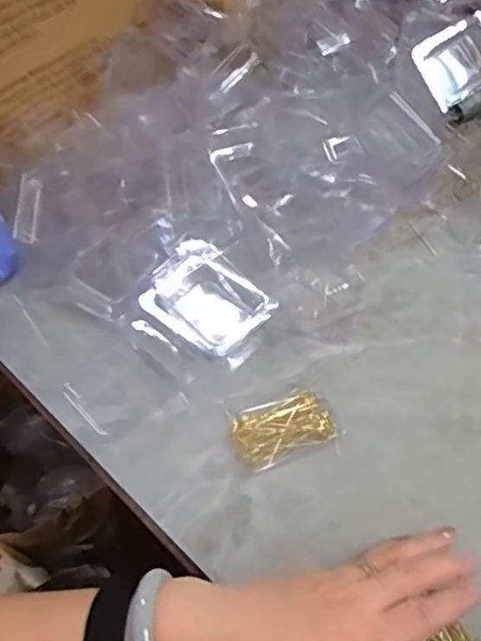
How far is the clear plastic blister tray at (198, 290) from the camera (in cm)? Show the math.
Opposite edges: (161, 264), (244, 340)
True span ≈ 9.2 cm
Span in the image = √((244 - 161)² + (340 - 264)²) = 113 px
Focal length ≈ 620 px
Depth = focal length · true span / span in the image = 620 · 9.2 / 113 = 50.5 cm
